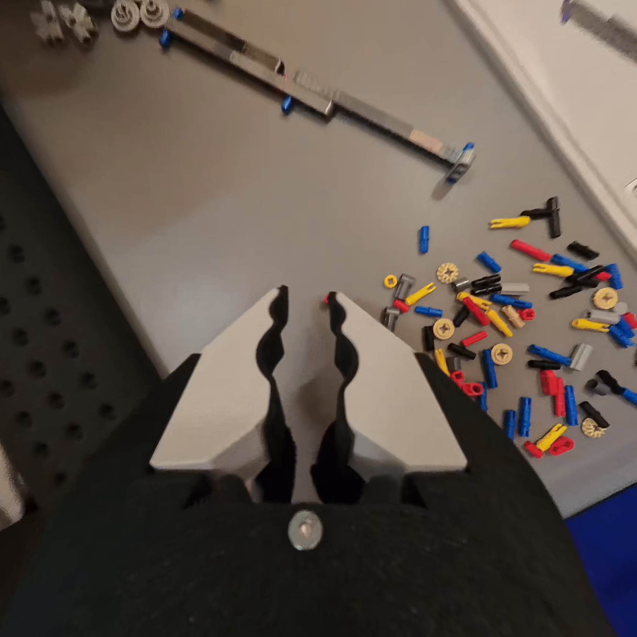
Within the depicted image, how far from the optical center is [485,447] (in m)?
0.067

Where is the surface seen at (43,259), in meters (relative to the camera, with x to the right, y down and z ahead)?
(-0.163, -0.034, 0.172)

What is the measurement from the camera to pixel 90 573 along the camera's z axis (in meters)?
0.045

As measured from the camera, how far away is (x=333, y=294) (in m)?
0.137

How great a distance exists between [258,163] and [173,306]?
0.107 metres

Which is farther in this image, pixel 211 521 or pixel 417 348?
pixel 417 348

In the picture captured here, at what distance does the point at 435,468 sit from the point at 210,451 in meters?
0.049

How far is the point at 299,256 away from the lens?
19.1 cm

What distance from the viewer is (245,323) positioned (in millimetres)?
108

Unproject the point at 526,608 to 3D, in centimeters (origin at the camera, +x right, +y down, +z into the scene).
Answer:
(2.9, 4.1, 4.1)

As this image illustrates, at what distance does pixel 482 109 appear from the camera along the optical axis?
191mm

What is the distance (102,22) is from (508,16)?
255mm

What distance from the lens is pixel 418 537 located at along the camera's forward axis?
48 millimetres

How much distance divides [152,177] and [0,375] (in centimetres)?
15.0

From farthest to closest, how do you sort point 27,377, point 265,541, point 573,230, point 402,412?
point 573,230 → point 27,377 → point 402,412 → point 265,541

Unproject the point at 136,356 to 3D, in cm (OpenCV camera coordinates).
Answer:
(-11.3, 2.4, 17.9)

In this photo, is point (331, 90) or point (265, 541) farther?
point (331, 90)

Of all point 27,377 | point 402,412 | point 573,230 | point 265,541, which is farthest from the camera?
point 573,230

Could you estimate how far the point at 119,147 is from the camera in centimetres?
19.3

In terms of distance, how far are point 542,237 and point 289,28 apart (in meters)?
0.207

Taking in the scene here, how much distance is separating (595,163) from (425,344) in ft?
0.489

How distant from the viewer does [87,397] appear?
0.169 meters

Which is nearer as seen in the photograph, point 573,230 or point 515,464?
point 515,464
